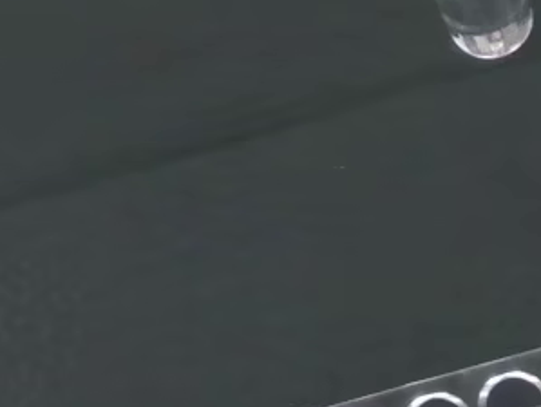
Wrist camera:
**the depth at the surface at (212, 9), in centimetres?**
The camera is 61.6 cm from the surface at (212, 9).

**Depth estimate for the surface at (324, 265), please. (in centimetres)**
Around 48.5 cm.

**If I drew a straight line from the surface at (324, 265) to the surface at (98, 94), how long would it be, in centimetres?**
About 18.4 cm.

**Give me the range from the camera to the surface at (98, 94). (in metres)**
The depth is 0.598 m.

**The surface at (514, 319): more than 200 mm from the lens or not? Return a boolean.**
True

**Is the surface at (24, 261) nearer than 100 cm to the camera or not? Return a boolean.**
True

